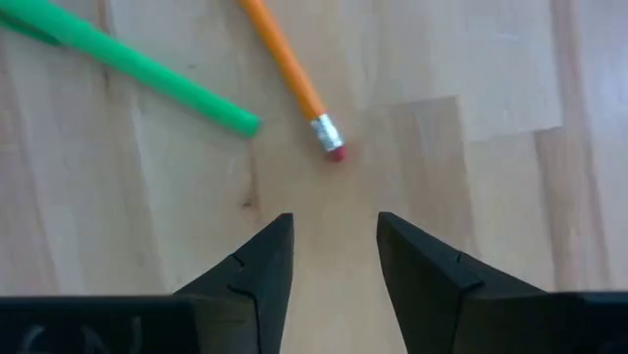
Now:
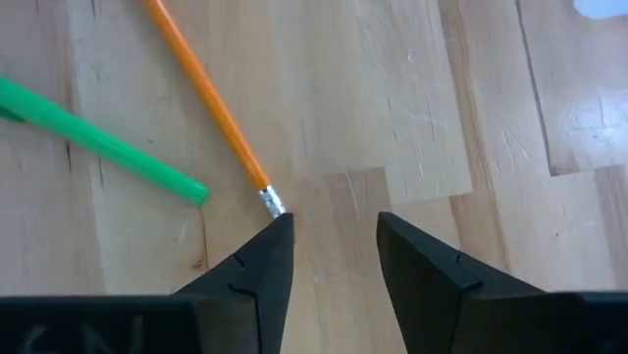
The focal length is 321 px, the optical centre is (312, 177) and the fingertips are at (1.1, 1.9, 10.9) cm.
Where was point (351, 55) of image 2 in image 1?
out of view
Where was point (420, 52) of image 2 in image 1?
out of view
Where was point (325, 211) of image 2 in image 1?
[387, 146]
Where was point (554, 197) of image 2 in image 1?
out of view
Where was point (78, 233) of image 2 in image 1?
[123, 169]
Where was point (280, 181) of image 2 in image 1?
[337, 111]
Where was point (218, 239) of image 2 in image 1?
[268, 175]
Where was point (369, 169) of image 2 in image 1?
[440, 99]
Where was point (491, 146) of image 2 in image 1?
[590, 73]
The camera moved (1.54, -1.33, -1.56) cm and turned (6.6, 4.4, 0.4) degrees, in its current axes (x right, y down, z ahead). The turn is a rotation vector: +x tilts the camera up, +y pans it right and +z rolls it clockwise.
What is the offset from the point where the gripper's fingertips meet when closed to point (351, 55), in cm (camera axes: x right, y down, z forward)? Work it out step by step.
Match in image 1: out of view, so can't triangulate
Depth ≈ 15.7 cm
Right of the camera = (x − centre x) × depth ÷ focal length = (351 − 312) × 15.7 ÷ 321 = 1.9 cm
Down from the camera = (y − centre y) × depth ÷ focal length = (55 − 177) × 15.7 ÷ 321 = -6.0 cm
From the fingertips = (right, down, depth) − fingertips = (1.9, -6.0, 15.7) − (1.1, 1.9, 10.9) = (0.8, -7.9, 4.8) cm
Between the fingers? no
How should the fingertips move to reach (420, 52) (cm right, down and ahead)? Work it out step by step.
Match in image 1: out of view, so can't triangulate
Depth ≈ 16.1 cm
Right of the camera = (x − centre x) × depth ÷ focal length = (420 − 312) × 16.1 ÷ 321 = 5.4 cm
Down from the camera = (y − centre y) × depth ÷ focal length = (52 − 177) × 16.1 ÷ 321 = -6.3 cm
From the fingertips = (right, down, depth) − fingertips = (5.4, -6.3, 16.1) − (1.1, 1.9, 10.9) = (4.3, -8.2, 5.2) cm
Between the fingers? no
